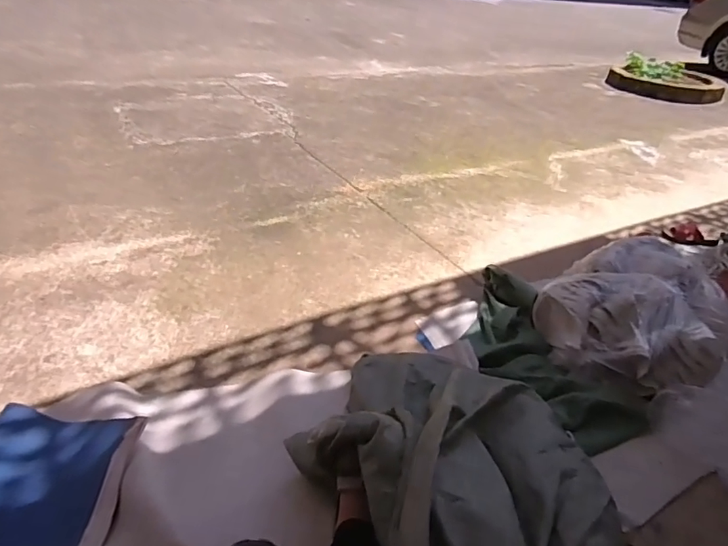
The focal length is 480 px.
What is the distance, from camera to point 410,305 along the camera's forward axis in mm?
1564

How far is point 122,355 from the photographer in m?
1.371

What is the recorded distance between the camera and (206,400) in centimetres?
123.2

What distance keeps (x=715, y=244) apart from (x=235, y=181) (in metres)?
2.201

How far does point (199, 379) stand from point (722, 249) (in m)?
2.042

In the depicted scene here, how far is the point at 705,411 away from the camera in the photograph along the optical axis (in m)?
1.097

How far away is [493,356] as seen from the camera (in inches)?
49.81

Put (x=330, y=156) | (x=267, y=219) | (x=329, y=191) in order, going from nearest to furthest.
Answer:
(x=267, y=219) < (x=329, y=191) < (x=330, y=156)

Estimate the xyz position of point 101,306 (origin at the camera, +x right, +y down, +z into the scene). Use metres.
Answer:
(-0.786, 0.101, 1.547)

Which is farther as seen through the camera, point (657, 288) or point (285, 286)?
point (285, 286)

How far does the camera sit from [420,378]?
3.938ft

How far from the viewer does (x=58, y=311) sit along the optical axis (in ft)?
5.011

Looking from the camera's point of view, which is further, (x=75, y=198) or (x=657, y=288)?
(x=75, y=198)

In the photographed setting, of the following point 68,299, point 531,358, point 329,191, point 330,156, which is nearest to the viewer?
point 531,358

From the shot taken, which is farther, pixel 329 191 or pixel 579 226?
pixel 329 191

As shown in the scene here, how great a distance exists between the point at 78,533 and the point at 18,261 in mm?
1127

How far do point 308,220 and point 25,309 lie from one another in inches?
39.14

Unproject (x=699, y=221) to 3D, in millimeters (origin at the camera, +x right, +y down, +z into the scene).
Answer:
(1698, -263, 2300)

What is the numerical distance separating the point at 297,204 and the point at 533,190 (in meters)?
1.250

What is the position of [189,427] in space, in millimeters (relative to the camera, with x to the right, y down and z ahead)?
(-401, 360, 1174)

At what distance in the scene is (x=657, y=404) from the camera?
1.123m

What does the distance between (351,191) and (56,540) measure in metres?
1.745

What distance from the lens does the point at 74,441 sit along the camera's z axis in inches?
42.67
